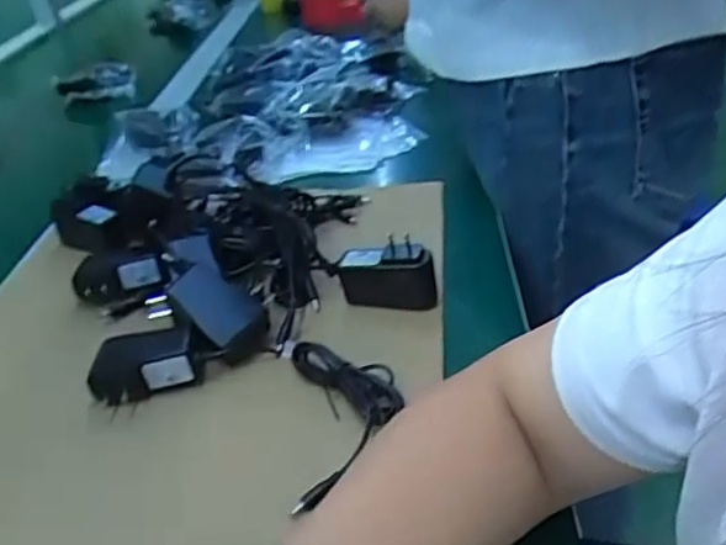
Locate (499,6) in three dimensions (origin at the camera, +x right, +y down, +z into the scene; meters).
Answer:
(0.108, -0.210, 0.559)

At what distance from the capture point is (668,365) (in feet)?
0.833

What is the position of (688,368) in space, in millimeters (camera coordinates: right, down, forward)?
(114, 33, 246)

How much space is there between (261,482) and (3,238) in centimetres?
62.3

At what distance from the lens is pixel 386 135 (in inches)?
33.95

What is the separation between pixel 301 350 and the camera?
49.1 centimetres

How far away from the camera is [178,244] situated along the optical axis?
1.801 ft

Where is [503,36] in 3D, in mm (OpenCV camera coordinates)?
(112, -189, 564)

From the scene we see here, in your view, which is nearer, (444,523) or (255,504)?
(444,523)

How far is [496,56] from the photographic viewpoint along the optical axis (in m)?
0.570

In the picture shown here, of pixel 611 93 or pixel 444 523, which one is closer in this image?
pixel 444 523

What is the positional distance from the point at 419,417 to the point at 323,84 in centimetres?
62.6

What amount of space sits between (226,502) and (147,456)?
0.085 metres

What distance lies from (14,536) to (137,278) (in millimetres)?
227

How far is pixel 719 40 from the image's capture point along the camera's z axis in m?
0.551

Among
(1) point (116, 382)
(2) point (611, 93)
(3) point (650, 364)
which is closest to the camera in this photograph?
(3) point (650, 364)

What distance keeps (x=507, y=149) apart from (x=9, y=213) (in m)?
0.742

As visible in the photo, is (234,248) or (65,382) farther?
(234,248)

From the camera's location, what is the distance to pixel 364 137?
85.2 cm

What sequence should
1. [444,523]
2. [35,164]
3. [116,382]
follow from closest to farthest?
[444,523], [116,382], [35,164]

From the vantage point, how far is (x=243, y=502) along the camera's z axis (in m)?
0.613

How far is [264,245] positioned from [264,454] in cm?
17.2

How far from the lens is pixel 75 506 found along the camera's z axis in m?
0.585
